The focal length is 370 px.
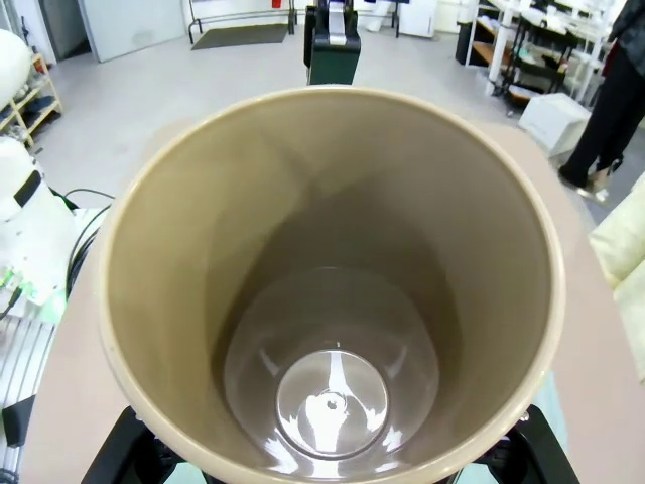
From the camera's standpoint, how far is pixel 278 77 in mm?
2391

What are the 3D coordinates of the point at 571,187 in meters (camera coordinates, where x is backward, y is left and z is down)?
(-1.728, -1.389, -0.356)

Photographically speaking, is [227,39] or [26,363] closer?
[26,363]

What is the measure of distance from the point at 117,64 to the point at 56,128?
1.137 m

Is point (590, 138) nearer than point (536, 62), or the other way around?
point (590, 138)

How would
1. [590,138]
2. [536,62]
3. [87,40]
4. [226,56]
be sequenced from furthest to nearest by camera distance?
[87,40] → [226,56] → [536,62] → [590,138]

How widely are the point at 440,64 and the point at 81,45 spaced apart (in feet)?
14.372

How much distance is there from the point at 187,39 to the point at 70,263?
3557 mm

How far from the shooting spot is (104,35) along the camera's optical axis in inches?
109.91

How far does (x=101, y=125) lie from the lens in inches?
84.02

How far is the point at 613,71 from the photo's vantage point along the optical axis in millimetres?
1257

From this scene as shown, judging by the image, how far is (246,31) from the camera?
306.2cm

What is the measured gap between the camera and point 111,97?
2399 mm

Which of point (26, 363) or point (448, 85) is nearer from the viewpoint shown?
point (26, 363)

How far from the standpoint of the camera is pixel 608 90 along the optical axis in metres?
1.324

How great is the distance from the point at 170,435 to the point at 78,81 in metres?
3.995

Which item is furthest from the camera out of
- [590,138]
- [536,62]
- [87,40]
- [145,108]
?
[87,40]

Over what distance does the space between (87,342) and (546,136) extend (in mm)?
2324

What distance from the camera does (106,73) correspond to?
276.0 cm

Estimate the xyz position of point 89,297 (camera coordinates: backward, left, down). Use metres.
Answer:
(-0.320, 0.245, 0.049)

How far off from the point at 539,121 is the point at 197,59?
268.9 centimetres

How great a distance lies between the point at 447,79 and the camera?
8.249 ft

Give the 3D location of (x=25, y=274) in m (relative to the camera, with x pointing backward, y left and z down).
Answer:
(-0.419, 0.457, 0.038)
